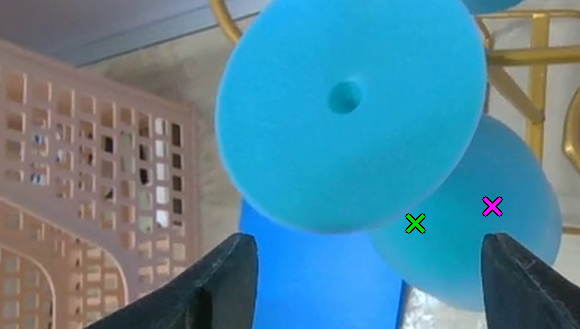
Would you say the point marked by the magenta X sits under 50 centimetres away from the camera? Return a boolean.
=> true
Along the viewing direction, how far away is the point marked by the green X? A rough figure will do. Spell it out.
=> twenty-three centimetres
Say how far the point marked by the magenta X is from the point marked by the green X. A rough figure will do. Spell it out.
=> three centimetres
